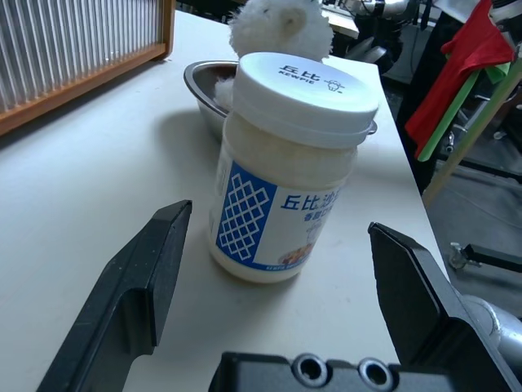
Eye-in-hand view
Q: Estimate the actual length of the white bottle.
A: 11.3 centimeters end to end.
Q: Compared to 2 centimeters, is the white bottle wider? Return a boolean.
A: True
Q: Depth reading at the white bottle?
A: It's 12.0 centimeters away.
